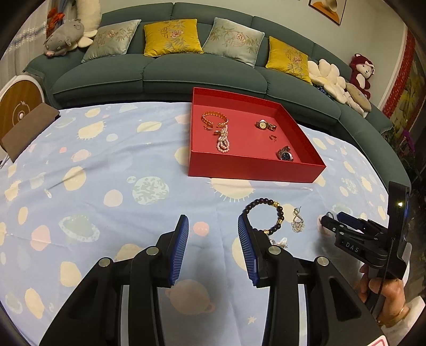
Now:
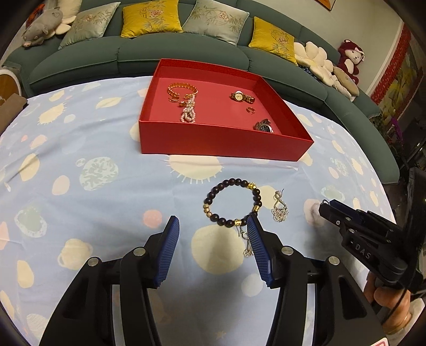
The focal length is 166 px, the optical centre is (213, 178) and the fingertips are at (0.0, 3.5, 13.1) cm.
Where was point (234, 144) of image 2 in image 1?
[263, 170]
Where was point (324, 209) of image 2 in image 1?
[325, 220]
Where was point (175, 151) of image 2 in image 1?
[215, 175]
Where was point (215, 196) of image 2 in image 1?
[249, 212]
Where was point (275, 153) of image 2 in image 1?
[294, 177]
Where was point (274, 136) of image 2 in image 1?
[293, 164]
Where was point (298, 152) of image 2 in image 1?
[313, 175]
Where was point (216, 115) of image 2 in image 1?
[245, 144]
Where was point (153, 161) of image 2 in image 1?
[199, 183]
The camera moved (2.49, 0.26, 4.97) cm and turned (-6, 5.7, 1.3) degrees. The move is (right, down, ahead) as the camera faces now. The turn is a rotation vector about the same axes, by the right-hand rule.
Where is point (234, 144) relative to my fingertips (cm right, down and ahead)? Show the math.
In image 1: (263, 170)
Lens distortion: too large to triangulate
Estimated depth: about 19.3 cm
Right of the camera: about 2.5 cm
Down from the camera: about -4.1 cm
From the fingertips = (right, down, depth) - fingertips = (2.5, -4.1, 19.3) - (0.0, 3.5, 13.1) = (2.5, -7.6, 6.2) cm
Between the fingers? no
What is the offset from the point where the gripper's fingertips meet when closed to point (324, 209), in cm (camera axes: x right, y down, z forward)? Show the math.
In image 1: (325, 220)
Lens distortion: too large to triangulate
Estimated depth: about 17.6 cm
Right of the camera: about 14.3 cm
Down from the camera: about 3.9 cm
From the fingertips = (right, down, depth) - fingertips = (14.3, 3.9, 17.6) - (0.0, 3.5, 13.1) = (14.3, 0.4, 4.5) cm
Between the fingers? no
